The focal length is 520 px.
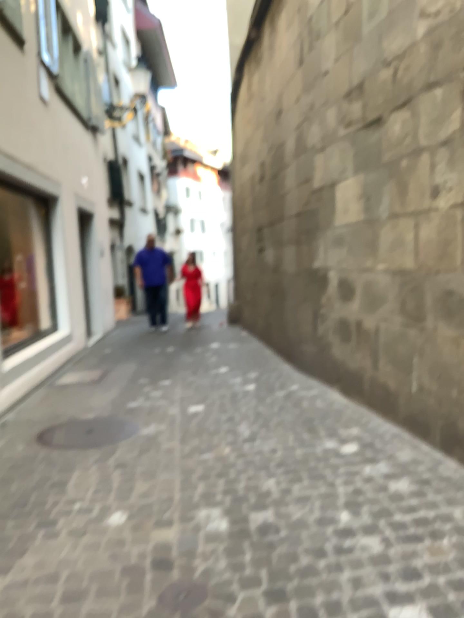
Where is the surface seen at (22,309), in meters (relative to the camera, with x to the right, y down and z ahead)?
(-1.83, 0.06, 4.57)

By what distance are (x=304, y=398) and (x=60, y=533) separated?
2.31 meters

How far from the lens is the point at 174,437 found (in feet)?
11.8

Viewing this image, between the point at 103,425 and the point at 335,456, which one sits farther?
the point at 103,425

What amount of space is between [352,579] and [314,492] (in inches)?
27.6

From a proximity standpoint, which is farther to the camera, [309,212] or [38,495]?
[309,212]

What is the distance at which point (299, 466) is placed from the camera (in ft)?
9.58

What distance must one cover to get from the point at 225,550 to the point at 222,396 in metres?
2.43

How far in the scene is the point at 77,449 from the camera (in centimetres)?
343

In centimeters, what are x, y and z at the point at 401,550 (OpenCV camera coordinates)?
(67, 97, 204)

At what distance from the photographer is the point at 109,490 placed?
2805mm

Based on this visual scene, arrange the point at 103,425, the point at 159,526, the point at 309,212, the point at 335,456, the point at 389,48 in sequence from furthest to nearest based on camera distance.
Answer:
the point at 309,212, the point at 103,425, the point at 389,48, the point at 335,456, the point at 159,526

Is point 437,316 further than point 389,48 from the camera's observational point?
No

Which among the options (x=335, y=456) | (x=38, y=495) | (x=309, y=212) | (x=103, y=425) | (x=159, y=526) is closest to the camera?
(x=159, y=526)

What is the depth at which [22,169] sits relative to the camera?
4.66m

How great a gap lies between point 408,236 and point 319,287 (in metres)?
1.47

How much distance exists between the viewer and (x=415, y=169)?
10.2ft

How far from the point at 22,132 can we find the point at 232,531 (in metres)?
4.09

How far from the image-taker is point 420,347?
3150mm

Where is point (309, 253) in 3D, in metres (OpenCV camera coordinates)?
(0.72, -0.45, 4.83)

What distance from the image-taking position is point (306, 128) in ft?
15.9

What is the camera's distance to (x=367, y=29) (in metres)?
3.61

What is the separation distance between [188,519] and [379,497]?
907 millimetres
